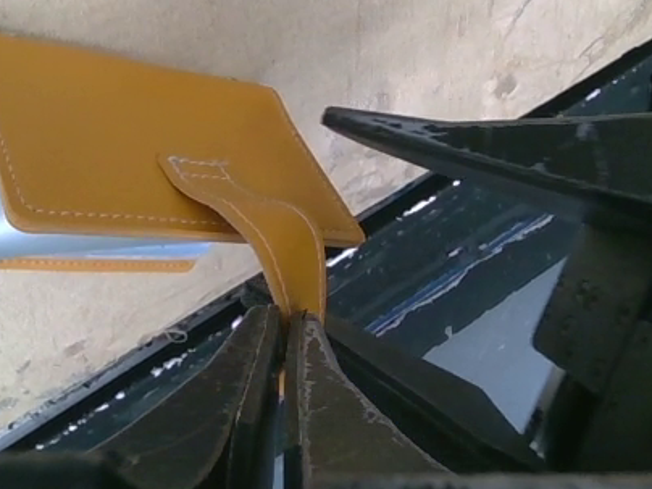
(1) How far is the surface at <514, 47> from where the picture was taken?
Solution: ~31.1cm
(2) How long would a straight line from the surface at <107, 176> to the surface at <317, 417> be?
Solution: ~9.8cm
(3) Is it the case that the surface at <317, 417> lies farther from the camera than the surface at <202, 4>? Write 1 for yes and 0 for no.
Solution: 0
